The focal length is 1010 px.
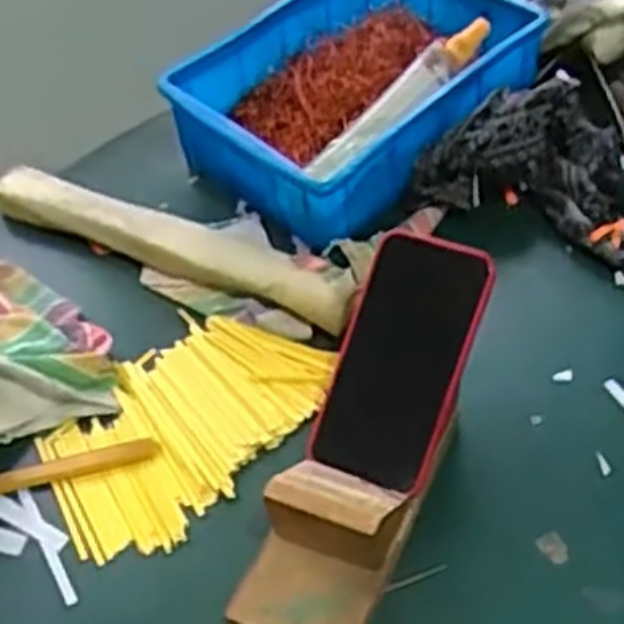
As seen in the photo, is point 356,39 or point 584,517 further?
point 356,39

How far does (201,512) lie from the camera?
26.16 inches

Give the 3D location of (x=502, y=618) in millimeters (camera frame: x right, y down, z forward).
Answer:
(117, 188, 604)

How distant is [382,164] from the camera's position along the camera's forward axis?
79.3cm

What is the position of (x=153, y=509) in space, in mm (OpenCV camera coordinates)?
(-106, 132, 667)

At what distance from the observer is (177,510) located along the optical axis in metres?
0.664

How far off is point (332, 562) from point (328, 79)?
43.9 centimetres

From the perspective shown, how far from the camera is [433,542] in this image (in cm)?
63.5

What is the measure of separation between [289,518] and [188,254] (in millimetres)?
253

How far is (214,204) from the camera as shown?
876 millimetres

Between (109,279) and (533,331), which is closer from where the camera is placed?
(533,331)

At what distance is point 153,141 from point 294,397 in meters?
0.330

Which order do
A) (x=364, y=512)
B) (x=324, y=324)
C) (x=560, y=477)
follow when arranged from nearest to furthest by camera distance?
(x=364, y=512), (x=560, y=477), (x=324, y=324)

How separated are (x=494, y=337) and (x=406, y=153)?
6.63 inches

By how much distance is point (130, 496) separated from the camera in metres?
0.674

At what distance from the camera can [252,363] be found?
73.5 cm

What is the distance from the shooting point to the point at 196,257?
77.4 cm

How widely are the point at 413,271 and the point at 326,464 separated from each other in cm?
13.5

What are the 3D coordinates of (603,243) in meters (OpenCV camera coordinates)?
(0.226, -0.053, 0.786)

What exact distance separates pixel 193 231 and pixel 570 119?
328 mm

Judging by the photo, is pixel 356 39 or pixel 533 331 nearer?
pixel 533 331

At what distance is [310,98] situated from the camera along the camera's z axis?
2.871 ft

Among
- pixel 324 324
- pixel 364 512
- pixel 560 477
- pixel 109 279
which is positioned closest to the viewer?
pixel 364 512
